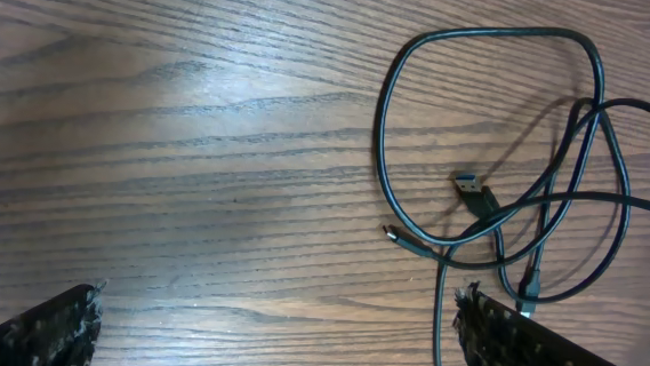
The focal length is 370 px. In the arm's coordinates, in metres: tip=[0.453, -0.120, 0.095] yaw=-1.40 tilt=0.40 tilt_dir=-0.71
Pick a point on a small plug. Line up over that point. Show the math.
Small plug: at (529, 287)
Going straight down, the gripper lands at: (222, 205)
Gap right in the picture ≈ 0.218 m
Gap up in the picture ≈ -0.076 m
Picture right, in the arm's axes = (cos(yaw), sin(yaw)) = (cos(-1.40), sin(-1.40)) = (0.170, -0.985)
Picture up, in the arm's axes = (-sin(yaw), cos(yaw)) = (0.985, 0.170)
Move = gap right * picture right + gap up * picture up = 0.218 * (0.170, -0.985) + (-0.076) * (0.985, 0.170) = (-0.038, -0.228) m
Goal = tip + move = (0.453, -0.120) + (-0.038, -0.228) = (0.415, -0.348) m
Length of the move = sqrt((-0.038)^2 + (-0.228)^2) = 0.231 m
Already lined up (within 0.02 m)? 0.231 >= 0.02, so no
